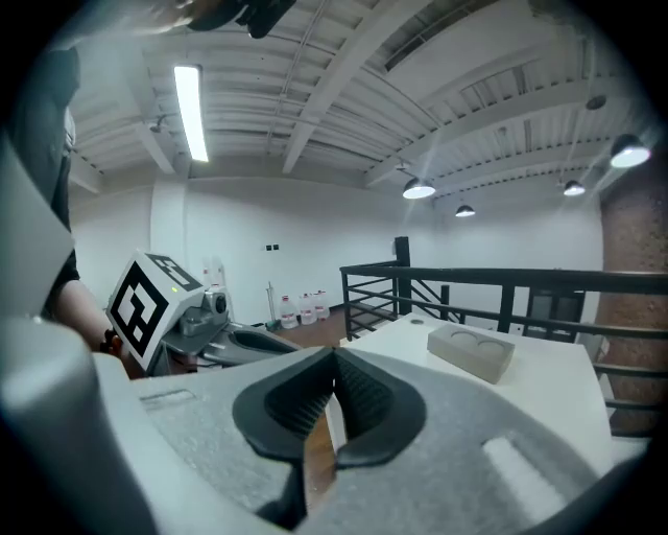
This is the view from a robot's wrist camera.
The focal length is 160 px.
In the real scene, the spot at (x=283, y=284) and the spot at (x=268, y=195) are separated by 1.53 m, point to point.
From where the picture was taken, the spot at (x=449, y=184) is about 3.09 m away.
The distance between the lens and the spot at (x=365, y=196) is 3.36 m.
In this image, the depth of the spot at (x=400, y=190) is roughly 3.92 m.
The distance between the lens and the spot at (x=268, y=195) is 2.41 m.
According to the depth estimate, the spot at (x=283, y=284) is 2.59 m from the camera.
